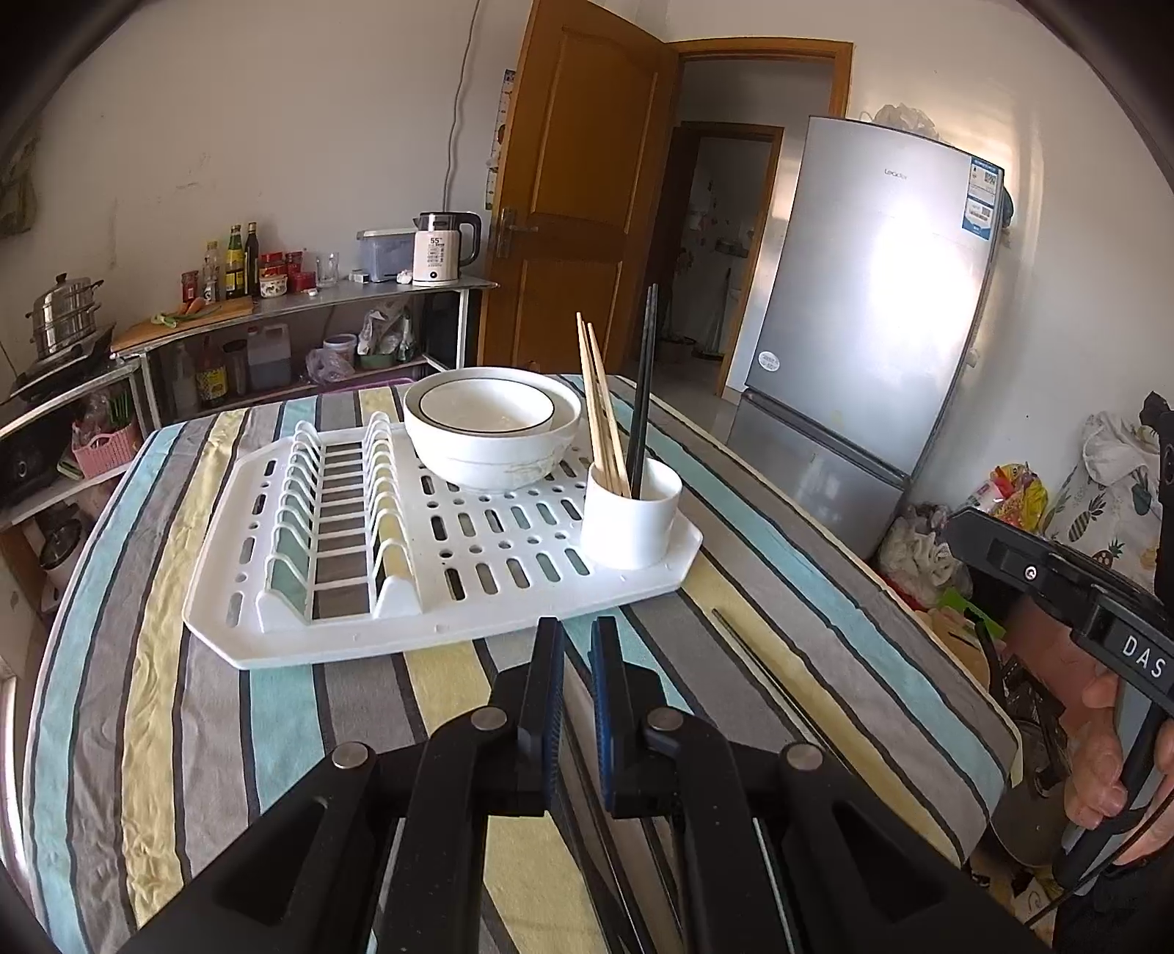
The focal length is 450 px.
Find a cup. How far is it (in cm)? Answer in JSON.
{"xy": [625, 534], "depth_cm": 31.4}
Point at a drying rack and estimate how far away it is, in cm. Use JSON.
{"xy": [336, 548], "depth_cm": 30.4}
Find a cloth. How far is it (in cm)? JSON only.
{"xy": [919, 737], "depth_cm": 23.5}
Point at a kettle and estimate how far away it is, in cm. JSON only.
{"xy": [438, 260], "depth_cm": 114.7}
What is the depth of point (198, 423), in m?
0.429
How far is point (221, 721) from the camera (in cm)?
17.7
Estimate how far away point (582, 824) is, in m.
0.184
